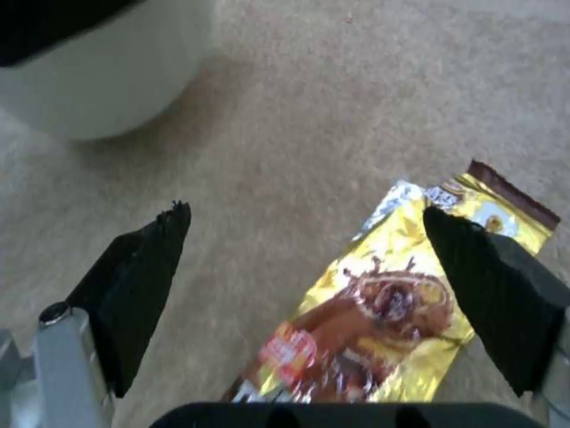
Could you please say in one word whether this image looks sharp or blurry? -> Blurry
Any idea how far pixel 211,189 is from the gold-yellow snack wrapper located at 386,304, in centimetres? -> 14.0 centimetres
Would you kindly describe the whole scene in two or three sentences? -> A shiny gold and brown snack wrapper lies on a plain greyish-beige surface, between the dark fingers of a gripper. Part of a rounded white object is visible in the upper left corner.
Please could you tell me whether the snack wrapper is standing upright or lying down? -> Lying down
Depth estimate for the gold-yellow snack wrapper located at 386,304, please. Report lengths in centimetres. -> 15.5 centimetres
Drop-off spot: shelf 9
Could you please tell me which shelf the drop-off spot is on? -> Shelf 9
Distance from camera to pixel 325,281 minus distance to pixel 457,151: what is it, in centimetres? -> -5.5 centimetres
